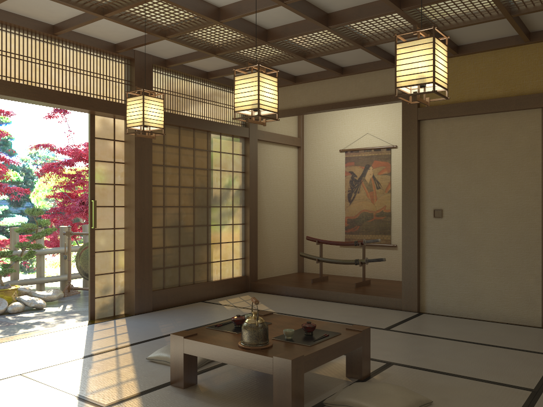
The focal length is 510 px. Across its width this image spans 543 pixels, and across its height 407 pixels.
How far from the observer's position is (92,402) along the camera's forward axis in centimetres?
318

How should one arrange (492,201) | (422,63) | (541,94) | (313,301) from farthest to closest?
(313,301) → (492,201) → (541,94) → (422,63)

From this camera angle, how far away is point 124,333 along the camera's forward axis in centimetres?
491

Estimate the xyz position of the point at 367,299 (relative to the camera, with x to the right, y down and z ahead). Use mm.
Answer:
(1181, 1178, 6319)

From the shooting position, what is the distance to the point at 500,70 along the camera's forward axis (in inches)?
216

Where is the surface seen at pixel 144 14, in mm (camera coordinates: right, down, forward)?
(-1147, -1704, 4648)

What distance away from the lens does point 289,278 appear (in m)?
7.78

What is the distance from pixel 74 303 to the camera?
7081mm

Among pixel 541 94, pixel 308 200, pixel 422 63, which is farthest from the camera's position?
pixel 308 200

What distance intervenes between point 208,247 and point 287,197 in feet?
6.42

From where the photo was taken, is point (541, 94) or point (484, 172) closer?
point (541, 94)

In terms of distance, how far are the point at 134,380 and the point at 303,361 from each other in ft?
4.37

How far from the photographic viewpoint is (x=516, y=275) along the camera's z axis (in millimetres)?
5364

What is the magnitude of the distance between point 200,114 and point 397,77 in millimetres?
4304

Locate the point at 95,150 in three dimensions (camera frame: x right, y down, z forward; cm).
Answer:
(-193, -58, 562)

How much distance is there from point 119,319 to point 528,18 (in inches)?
200

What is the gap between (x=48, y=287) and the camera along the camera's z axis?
9.12m

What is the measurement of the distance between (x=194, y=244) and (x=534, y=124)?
13.7 feet

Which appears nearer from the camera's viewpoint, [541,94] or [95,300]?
[541,94]

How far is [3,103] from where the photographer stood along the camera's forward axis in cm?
1081

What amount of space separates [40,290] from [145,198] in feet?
10.2

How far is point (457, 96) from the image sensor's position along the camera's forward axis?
574cm

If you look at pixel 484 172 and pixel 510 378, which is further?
pixel 484 172
